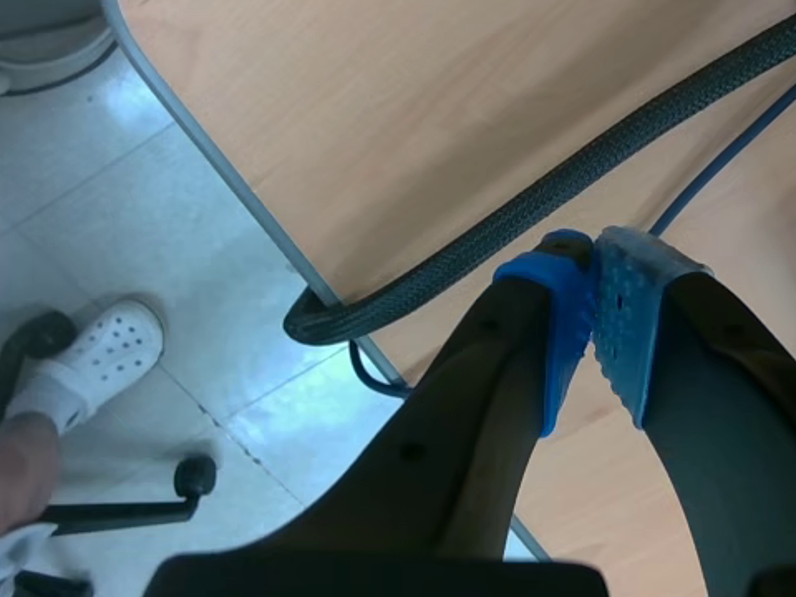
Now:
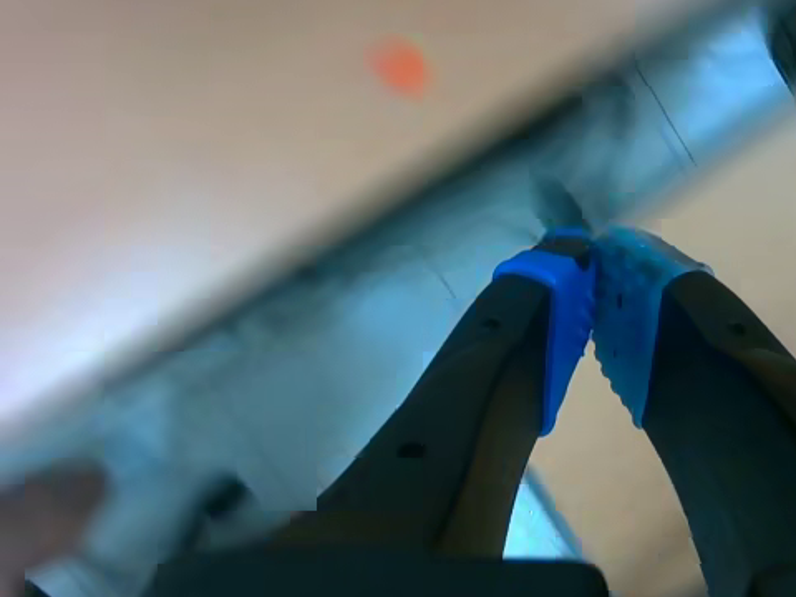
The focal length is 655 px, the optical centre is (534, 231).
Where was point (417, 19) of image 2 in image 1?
out of view
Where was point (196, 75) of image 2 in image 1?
out of view
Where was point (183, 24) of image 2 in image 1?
out of view
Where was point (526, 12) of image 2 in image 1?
out of view
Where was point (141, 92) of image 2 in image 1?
out of view
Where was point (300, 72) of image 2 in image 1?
out of view
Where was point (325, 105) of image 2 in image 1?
out of view
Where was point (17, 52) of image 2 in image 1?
out of view
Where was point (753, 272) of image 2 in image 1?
out of view
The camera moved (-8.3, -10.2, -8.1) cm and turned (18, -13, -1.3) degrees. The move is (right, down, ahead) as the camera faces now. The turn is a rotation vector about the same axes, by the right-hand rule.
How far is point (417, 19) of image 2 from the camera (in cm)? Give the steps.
Match in image 1: out of view, so can't triangulate
Depth by eye ≈ 33.3 cm
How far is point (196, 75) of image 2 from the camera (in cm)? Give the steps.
Match in image 1: out of view, so can't triangulate
Depth by eye ≈ 34.3 cm
